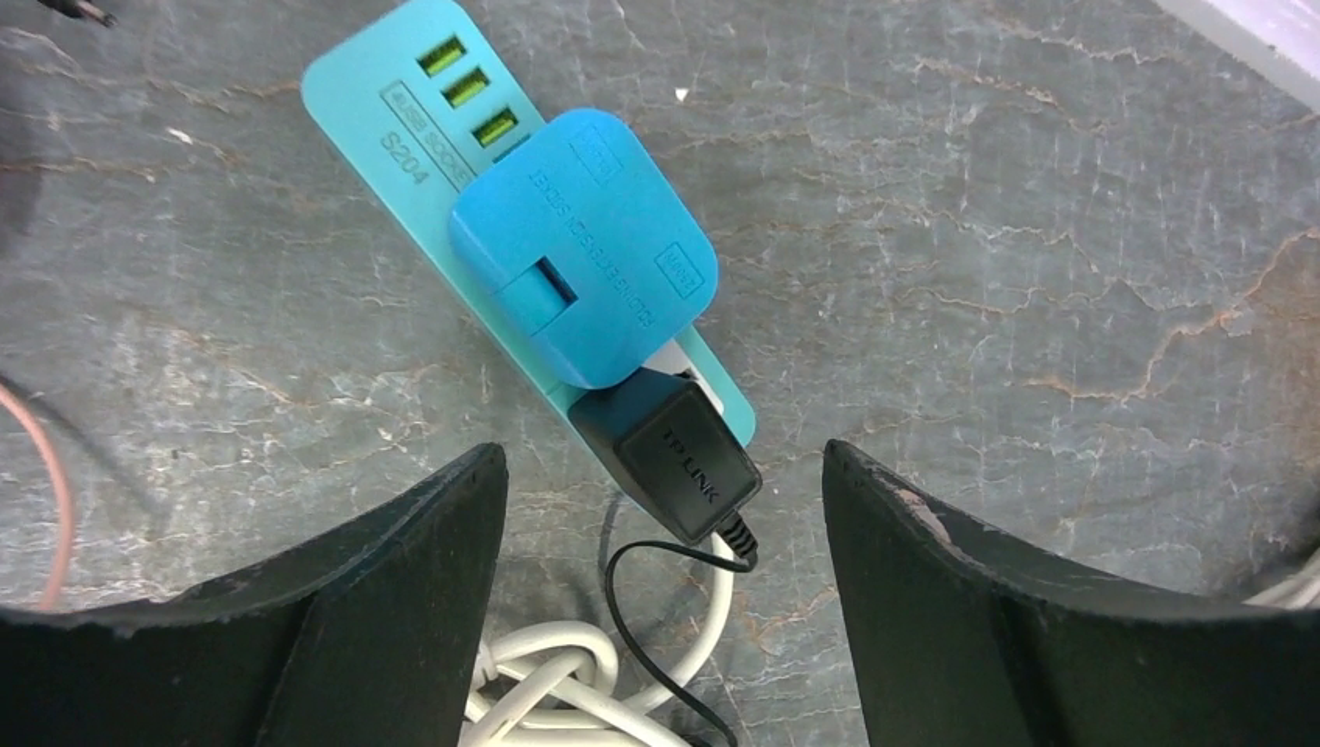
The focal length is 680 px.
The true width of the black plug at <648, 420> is 1 in.
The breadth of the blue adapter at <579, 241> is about 2 in.
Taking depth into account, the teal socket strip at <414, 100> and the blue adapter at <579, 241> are 2 in apart.
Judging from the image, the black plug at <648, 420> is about 2 in long.
